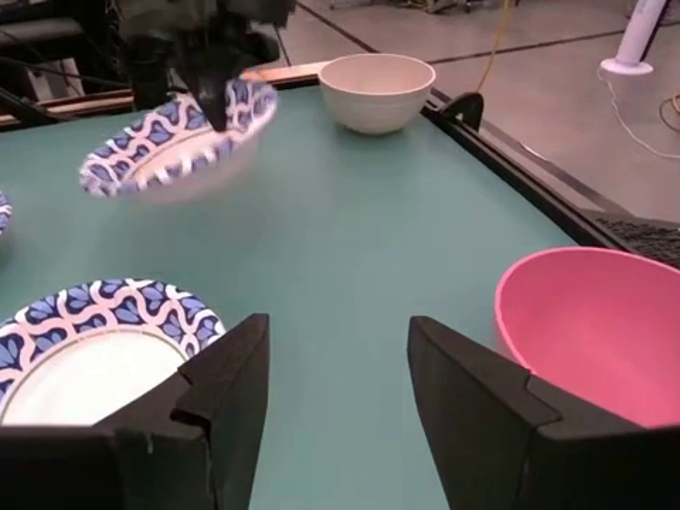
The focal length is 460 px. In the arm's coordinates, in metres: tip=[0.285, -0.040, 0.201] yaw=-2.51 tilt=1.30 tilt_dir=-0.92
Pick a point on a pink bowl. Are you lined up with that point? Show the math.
Pink bowl: at (618, 327)
Going straight down, the gripper lands: below the image
Offset right in the image ~ 0.207 m
Offset up in the image ~ 0.156 m
Image right, in the arm's axes = (cos(yaw), sin(yaw)) = (cos(-2.51), sin(-2.51)) = (-0.807, -0.590)
Image up, in the arm's axes = (-sin(yaw), cos(yaw)) = (0.590, -0.807)
Move = offset right * image right + offset up * image up = 0.207 * (-0.807, -0.590) + 0.156 * (0.590, -0.807) = (-0.075, -0.248) m
Target = tip + move = (0.285, -0.040) + (-0.075, -0.248) = (0.210, -0.288) m
Distance to move = sqrt((-0.075)**2 + (-0.248)**2) = 0.259 m
Lined up (within 0.02 m)? 0.259 >= 0.02, so no
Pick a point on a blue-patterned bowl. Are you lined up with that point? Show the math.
Blue-patterned bowl: at (116, 313)
Going straight down, the gripper lands: below the image
Offset right in the image ~ -0.162 m
Offset up in the image ~ 0.187 m
Image right, in the arm's axes = (cos(yaw), sin(yaw)) = (cos(-2.51), sin(-2.51)) = (-0.807, -0.590)
Image up, in the arm's axes = (-sin(yaw), cos(yaw)) = (0.590, -0.807)
Move = offset right * image right + offset up * image up = -0.162 * (-0.807, -0.590) + 0.187 * (0.590, -0.807) = (0.241, -0.055) m
Target = tip + move = (0.285, -0.040) + (0.241, -0.055) = (0.526, -0.095) m
Distance to move = sqrt(0.241**2 + (-0.055)**2) = 0.247 m
Lined up (within 0.02 m)? 0.247 >= 0.02, so no
